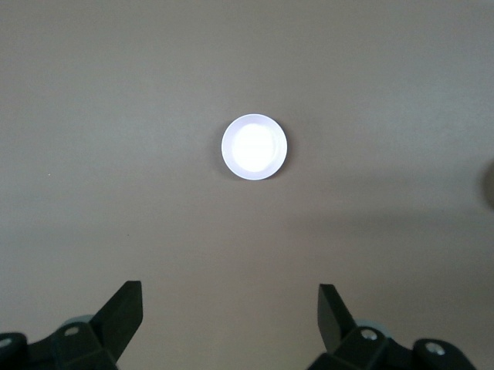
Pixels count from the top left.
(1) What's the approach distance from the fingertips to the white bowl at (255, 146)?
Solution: 42.9 centimetres
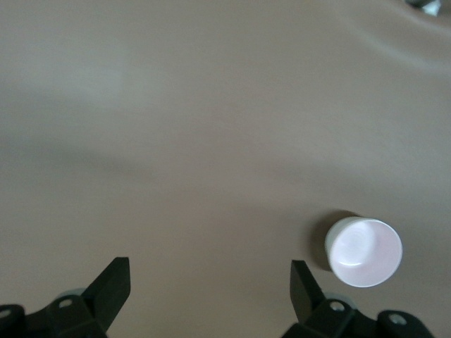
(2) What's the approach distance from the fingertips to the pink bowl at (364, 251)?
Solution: 30.0 centimetres
